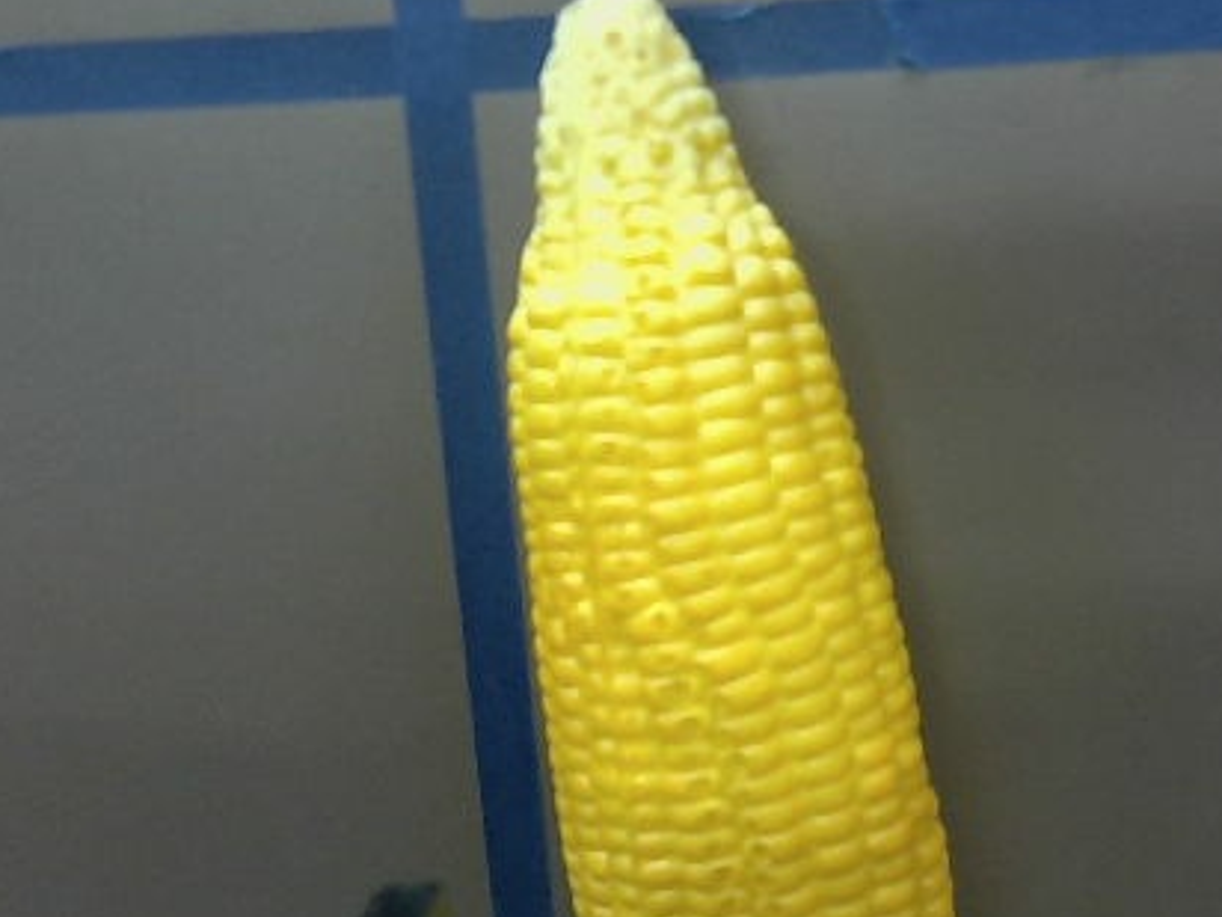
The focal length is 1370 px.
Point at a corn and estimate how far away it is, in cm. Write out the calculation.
Location: (754, 850)
Opposite edges: (532, 599), (877, 537)
Span in pixels = sqrt((877 - 532)^2 + (599 - 537)^2) = 351 px
Physical span: about 4.3 cm
Distance from the camera = focal length * physical span / span in pixels = 1370 * 4.3 / 351 = 16.8 cm
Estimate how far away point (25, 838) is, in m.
0.225
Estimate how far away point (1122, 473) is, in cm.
19.3
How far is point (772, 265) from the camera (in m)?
0.166
